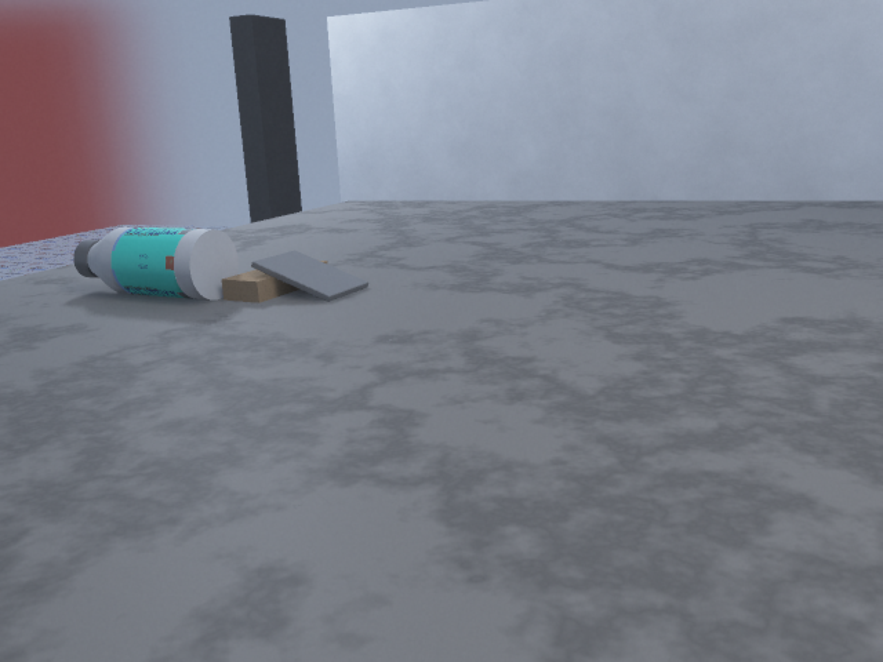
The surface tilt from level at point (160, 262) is 78 deg.
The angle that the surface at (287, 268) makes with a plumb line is 72 deg.
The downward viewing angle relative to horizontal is 15 deg.
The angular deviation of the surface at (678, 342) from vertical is 90 deg.
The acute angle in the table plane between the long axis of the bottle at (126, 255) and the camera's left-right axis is 26 deg.
